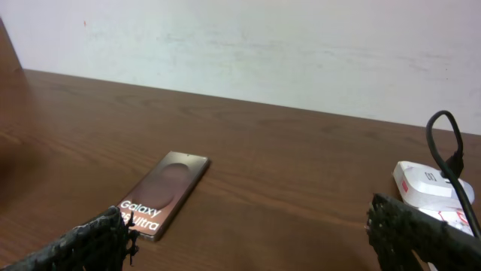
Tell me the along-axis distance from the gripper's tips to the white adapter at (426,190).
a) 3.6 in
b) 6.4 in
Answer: b) 6.4 in
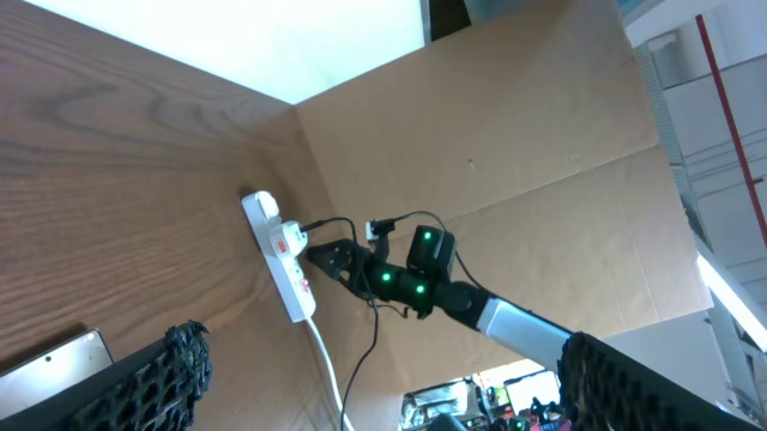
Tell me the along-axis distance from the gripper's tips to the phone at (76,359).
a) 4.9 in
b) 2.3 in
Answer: a) 4.9 in
